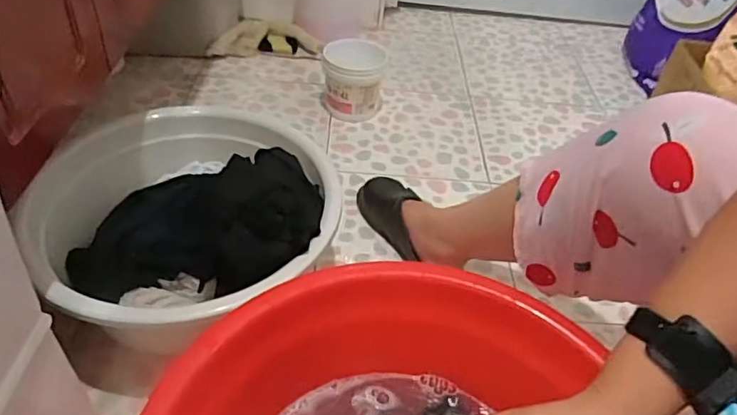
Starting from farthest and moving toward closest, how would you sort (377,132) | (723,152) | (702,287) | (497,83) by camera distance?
(497,83) > (377,132) > (723,152) > (702,287)

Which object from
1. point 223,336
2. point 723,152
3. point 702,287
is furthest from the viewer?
point 223,336

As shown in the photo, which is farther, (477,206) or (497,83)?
(497,83)

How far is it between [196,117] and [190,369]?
1.419 ft

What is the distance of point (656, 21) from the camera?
128.2 cm

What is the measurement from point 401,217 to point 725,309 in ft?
1.673

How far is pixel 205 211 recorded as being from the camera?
0.671 m

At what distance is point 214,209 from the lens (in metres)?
0.671

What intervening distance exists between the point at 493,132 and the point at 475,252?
0.470m

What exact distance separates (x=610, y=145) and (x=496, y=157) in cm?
55.2

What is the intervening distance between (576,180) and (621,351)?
23.2 centimetres

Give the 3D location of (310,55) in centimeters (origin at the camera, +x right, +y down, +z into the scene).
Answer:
(-13.6, -35.3, 128.1)

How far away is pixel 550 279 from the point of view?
62.1 cm

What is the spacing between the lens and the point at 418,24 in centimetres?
144.5

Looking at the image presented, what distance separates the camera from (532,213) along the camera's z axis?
1.977ft

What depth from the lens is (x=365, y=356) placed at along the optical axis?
0.643 meters

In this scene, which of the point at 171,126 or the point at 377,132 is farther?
the point at 377,132

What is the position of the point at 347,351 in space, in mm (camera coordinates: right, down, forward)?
(-25, 168, 634)

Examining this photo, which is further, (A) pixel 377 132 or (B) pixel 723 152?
(A) pixel 377 132

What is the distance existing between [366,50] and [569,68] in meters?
0.568

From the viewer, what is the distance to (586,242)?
575 millimetres

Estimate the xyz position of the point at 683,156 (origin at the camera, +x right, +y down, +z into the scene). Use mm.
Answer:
(265, -43, 464)

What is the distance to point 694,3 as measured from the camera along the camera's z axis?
1.215m
